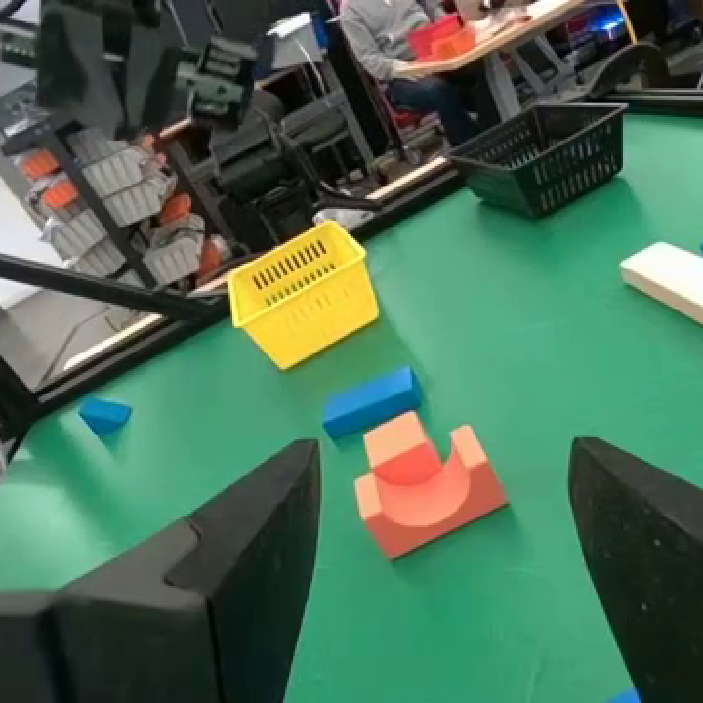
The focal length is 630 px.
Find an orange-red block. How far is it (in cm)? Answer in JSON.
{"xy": [414, 510], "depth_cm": 28.7}
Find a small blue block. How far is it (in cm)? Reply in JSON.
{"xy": [385, 397], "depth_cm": 38.1}
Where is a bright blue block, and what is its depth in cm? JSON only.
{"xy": [102, 413], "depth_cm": 58.1}
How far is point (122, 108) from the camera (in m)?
0.346
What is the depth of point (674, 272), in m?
0.347
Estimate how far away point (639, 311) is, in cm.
37.3
